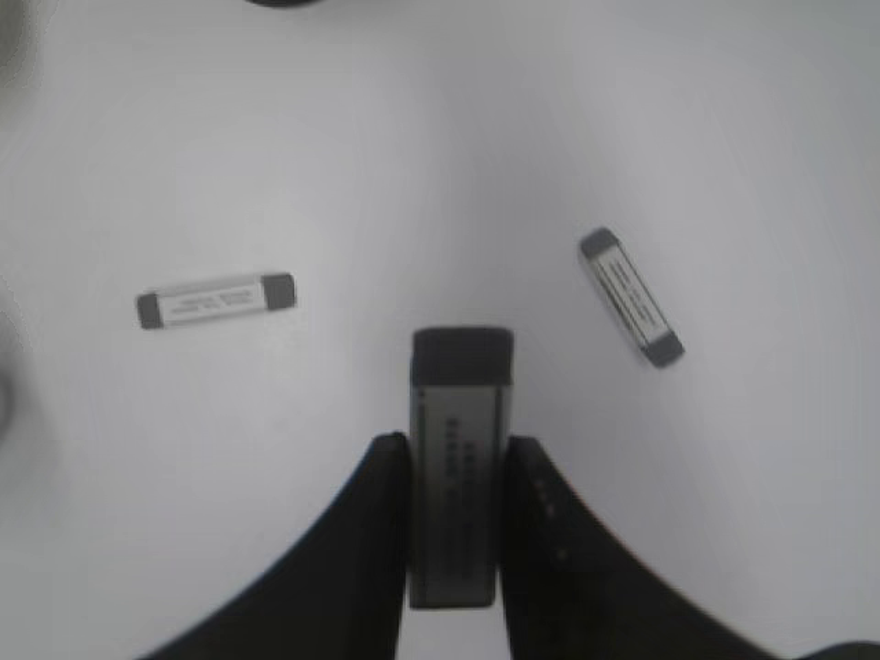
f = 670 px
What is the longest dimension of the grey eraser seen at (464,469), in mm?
51 mm or so.

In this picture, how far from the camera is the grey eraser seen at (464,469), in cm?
It's about 11.2 cm away.

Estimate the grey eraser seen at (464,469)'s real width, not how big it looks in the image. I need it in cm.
Close to 1.5 cm.

